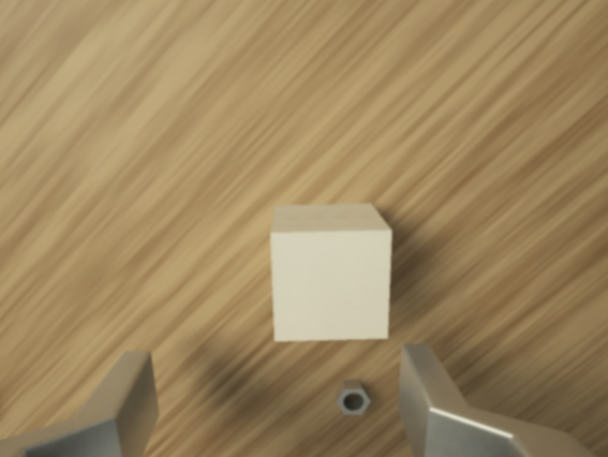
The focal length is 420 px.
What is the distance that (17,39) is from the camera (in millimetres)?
109

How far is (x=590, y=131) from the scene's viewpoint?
118mm

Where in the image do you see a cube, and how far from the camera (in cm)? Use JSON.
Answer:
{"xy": [330, 271], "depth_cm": 9.9}

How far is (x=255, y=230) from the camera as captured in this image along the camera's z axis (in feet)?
0.409

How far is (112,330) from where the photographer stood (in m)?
0.133

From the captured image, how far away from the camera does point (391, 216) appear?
12.4 cm

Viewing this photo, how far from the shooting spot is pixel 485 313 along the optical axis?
13.4cm

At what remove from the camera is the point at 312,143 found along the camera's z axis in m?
0.118

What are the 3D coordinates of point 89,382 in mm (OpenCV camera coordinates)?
(-69, 50, 138)

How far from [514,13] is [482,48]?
0.038ft

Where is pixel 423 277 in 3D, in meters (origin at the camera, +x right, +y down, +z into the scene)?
(0.037, 0.015, 0.130)

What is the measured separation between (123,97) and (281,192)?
5.0 centimetres

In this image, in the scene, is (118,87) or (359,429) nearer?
(118,87)

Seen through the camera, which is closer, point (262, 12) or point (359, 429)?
point (262, 12)

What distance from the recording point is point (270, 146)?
0.118 metres

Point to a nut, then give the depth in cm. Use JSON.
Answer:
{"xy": [355, 403], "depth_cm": 14.0}

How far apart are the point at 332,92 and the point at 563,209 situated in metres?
0.076

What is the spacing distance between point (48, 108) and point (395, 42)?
95 millimetres
